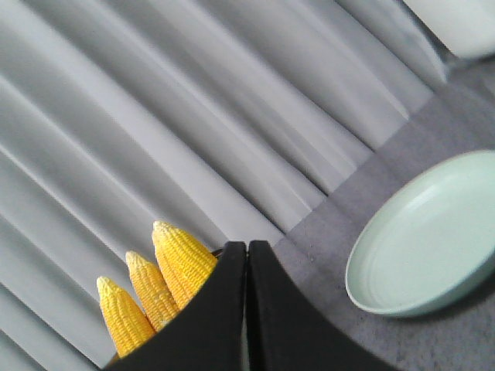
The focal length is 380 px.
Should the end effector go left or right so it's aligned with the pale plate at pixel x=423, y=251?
right
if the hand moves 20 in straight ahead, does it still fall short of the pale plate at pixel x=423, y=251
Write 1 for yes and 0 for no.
0
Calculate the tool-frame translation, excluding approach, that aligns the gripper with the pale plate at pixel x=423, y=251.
7.0 in to the right, then 5.5 in down
